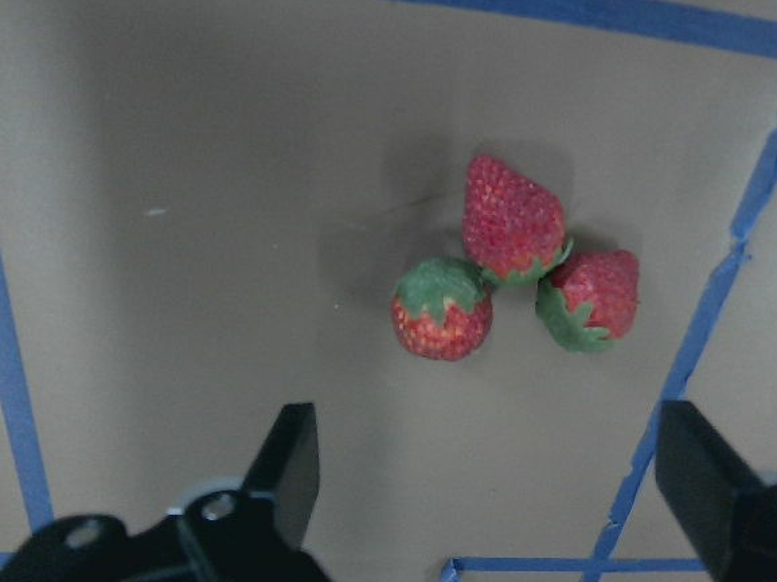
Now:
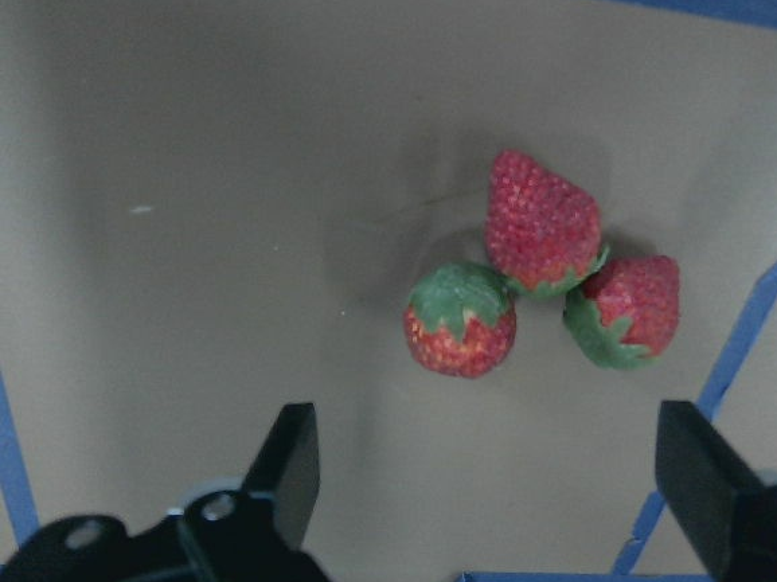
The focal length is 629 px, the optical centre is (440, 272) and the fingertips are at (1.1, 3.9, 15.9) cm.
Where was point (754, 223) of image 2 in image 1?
[705, 220]
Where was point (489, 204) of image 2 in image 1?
[466, 204]
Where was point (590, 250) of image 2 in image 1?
[555, 242]
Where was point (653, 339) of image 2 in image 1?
[614, 322]
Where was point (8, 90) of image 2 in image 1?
[41, 105]
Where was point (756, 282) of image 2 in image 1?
[710, 275]
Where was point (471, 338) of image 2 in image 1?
[451, 323]
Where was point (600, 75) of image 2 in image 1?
[561, 90]
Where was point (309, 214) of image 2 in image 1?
[305, 215]
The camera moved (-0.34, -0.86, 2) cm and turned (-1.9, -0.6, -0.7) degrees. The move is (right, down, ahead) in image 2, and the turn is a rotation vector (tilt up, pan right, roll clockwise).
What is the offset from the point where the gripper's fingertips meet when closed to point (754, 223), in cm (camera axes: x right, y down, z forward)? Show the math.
Same point in image 1: (705, 220)
Lens distortion: small
With the camera's turn undone = (705, 220) rotated by (1.9, 0.6, 0.7) degrees = (714, 202)
Disparity in x = 714 − 754 = -40 px
Pixels from centre = 714 − 440 = 274 px
Depth = (focal length × move right − pixels from centre × move ahead) / disparity = (629 × (-0.34) − 274 × 2) / (-40) = (-213.86 − 548) / (-40) = -761.86 / (-40) = 19.0 cm
Right of the camera = (x − centre x) × depth / focal length = (754 − 440) × 19.0 / 629 = 9.5 cm
Down from the camera = (y − centre y) × depth / focal length = (223 − 272) × 19.0 / 629 = -1.5 cm
Offset = (right, down, depth) − fingertips = (9.5, -1.5, 19.0) − (1.1, 3.9, 15.9) = (8.4, -5.4, 3.1) cm
Between the fingers? no
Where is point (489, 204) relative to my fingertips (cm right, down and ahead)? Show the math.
Same point in image 1: (466, 204)
Lens distortion: small
With the camera's turn undone = (466, 204) rotated by (1.9, 0.6, 0.7) degrees = (474, 183)
Disparity in y = 183 − 204 = -21 px
Pixels from centre = 183 − 272 = -89 px
Depth = (focal length × move down − pixels from centre × move ahead) / disparity = (629 × (-0.86) − (-89) × 2) / (-21) = (-540.94 − (-178)) / (-21) = -362.94 / (-21) = 17.3 cm
Right of the camera = (x − centre x) × depth / focal length = (489 − 440) × 17.3 / 629 = 1.3 cm
Down from the camera = (y − centre y) × depth / focal length = (204 − 272) × 17.3 / 629 = -1.9 cm
Offset = (right, down, depth) − fingertips = (1.3, -1.9, 17.3) − (1.1, 3.9, 15.9) = (0.2, -5.8, 1.4) cm
Between the fingers? no
